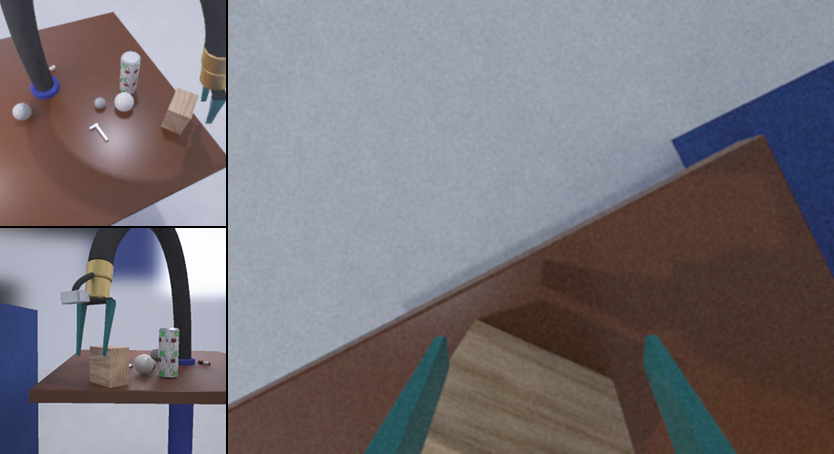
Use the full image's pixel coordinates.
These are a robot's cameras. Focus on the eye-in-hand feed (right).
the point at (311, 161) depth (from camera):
1029 millimetres
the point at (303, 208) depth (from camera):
1044 millimetres
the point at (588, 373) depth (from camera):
182 millimetres
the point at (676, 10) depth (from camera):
916 millimetres
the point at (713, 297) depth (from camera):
178 millimetres
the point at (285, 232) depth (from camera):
1055 millimetres
